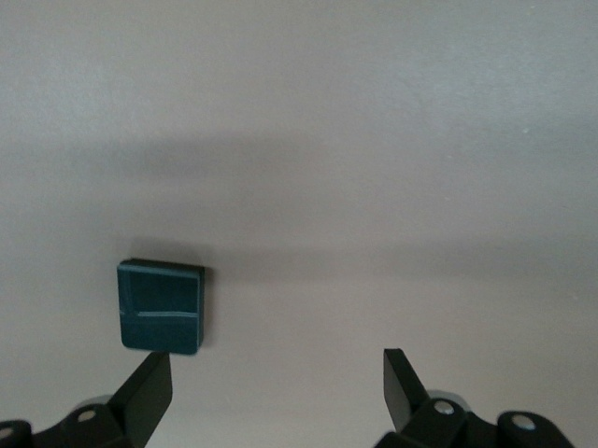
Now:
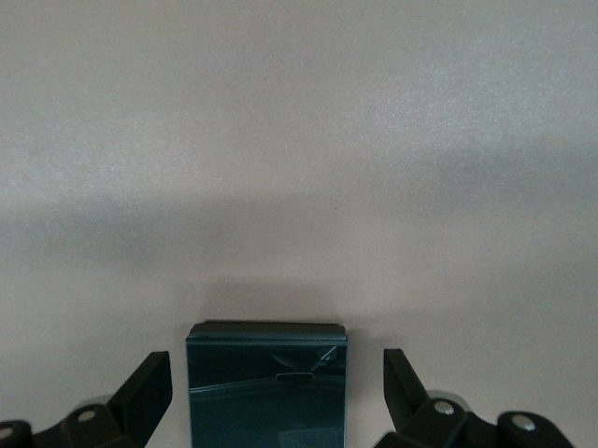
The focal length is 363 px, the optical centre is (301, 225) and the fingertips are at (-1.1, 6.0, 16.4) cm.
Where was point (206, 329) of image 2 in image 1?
[129, 262]
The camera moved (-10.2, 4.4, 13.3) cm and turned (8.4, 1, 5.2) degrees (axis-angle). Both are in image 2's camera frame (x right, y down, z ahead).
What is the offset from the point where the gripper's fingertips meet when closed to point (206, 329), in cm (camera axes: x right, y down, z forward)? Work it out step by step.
Match in image 1: (129, 262)
Lens distortion: small
With the camera's turn undone = (129, 262) rotated by (-8.4, -1, -5.2) degrees = (123, 334)
Parallax in x = 123 − 206 = -83 px
Pixels from centre = 123 − 301 = -178 px
Depth = (focal length × move right − pixels from centre × move ahead) ÷ parallax = (363 × (-10.2) − (-178) × 13.3) ÷ (-83) = (-3702.6 − (-2367.4)) ÷ (-83) = -1335.2 ÷ (-83) = 16.1 cm
Right of the camera = (x − centre x) × depth ÷ focal length = (206 − 301) × 16.1 ÷ 363 = -4.2 cm
Down from the camera = (y − centre y) × depth ÷ focal length = (329 − 225) × 16.1 ÷ 363 = 4.6 cm
Offset = (right, down, depth) − fingertips = (-4.2, 4.6, 16.1) − (-1.1, 6.0, 16.4) = (-3.1, -1.4, -0.3) cm
Between the fingers? maybe
